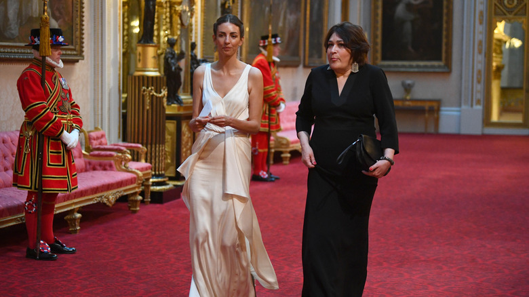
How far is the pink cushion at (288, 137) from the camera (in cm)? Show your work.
Edge pixels: (276, 136), (297, 136)
True size ≈ 36.8 cm
Size in pixels = 297 − 276 = 21 px
Focal length ≈ 690 px
Distance from the camera = focal length × true size ÷ size in pixels = 690 × 36.8 ÷ 21 = 1209.1 cm
